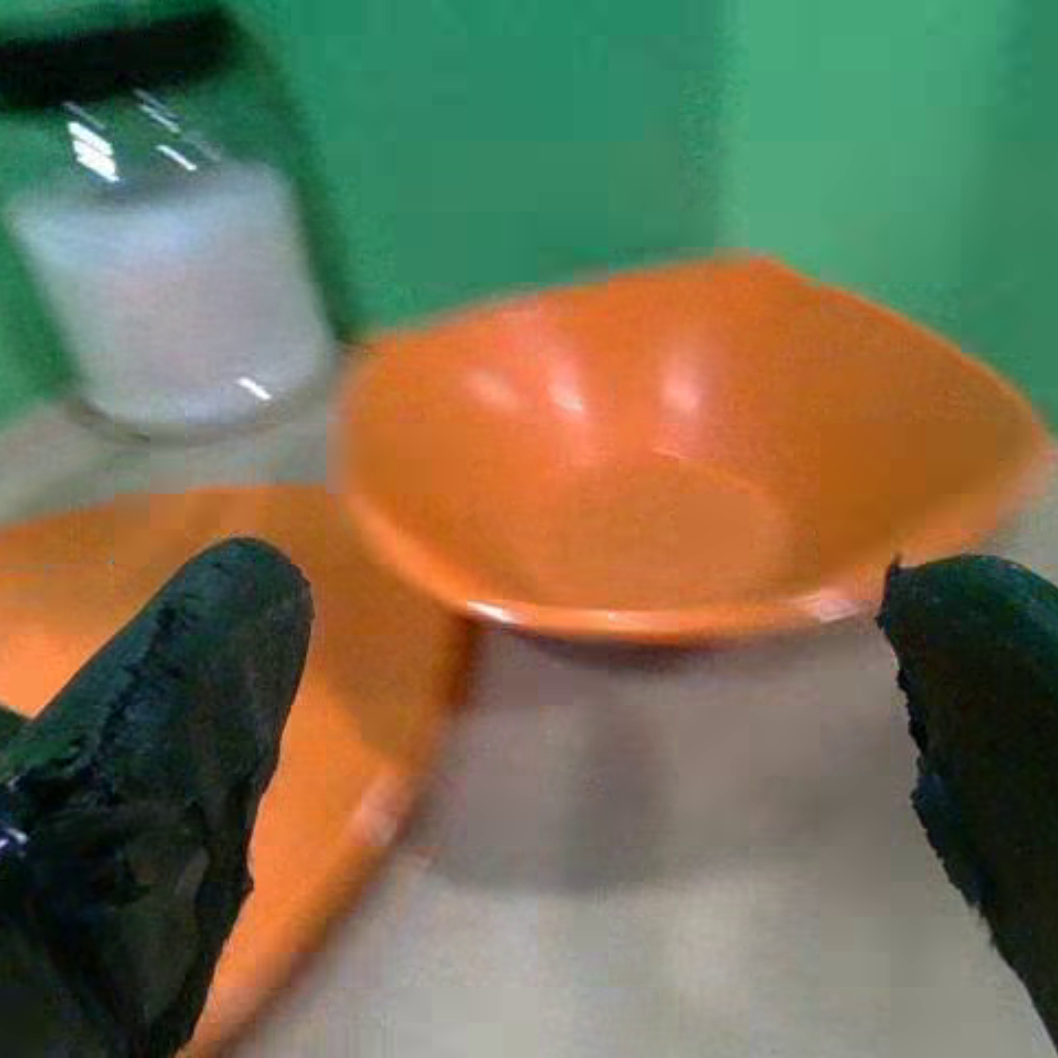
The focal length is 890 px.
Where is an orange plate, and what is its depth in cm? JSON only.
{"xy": [697, 450], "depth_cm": 31.8}
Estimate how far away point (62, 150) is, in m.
0.321
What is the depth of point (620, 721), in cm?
23.8
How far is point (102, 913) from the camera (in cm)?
6.1
